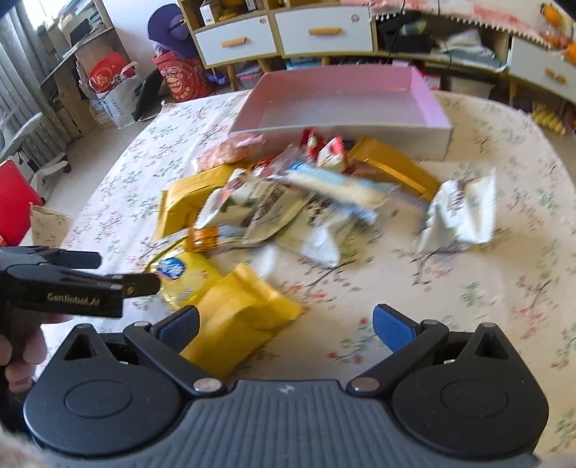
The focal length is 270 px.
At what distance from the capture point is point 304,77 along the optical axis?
0.38 metres

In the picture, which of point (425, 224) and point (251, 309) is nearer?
point (251, 309)

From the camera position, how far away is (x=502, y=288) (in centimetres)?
16.8

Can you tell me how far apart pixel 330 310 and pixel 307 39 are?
1047 millimetres

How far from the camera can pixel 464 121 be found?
0.952 feet

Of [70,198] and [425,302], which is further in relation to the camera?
[70,198]

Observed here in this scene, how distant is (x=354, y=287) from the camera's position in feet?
0.66

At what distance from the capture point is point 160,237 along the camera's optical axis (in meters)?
0.26

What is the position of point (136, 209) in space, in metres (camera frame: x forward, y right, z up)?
(0.330, -0.208, 0.050)

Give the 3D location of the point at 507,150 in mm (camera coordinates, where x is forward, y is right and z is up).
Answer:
(248, 295, 126)

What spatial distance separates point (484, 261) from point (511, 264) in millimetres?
32

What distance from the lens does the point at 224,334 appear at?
159 mm

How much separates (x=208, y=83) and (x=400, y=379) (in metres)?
1.53

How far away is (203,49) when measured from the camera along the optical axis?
3.056ft

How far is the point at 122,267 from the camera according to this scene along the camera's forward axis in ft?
0.90

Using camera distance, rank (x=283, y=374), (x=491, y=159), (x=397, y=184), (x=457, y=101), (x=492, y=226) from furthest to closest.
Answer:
(x=457, y=101)
(x=491, y=159)
(x=397, y=184)
(x=283, y=374)
(x=492, y=226)

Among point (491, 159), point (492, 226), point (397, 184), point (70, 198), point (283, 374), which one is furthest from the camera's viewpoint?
point (70, 198)

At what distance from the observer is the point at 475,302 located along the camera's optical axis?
169mm

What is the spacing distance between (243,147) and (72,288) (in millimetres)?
205

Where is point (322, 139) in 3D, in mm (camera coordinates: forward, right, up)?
(260, 38, 109)

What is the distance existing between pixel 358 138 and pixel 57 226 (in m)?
0.59

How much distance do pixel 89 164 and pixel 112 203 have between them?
138.7cm
